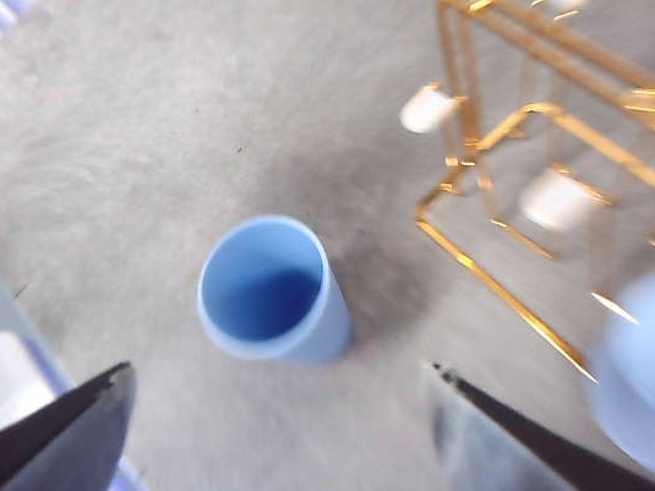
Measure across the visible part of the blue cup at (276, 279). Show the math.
Actual size ≈ 8.4 cm
Edges: (270, 358), (282, 215)
Apparent size = √((282 − 270)² + (358 − 215)²) = 144 px
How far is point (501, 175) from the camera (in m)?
0.396
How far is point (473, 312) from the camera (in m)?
0.371
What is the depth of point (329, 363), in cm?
39.5
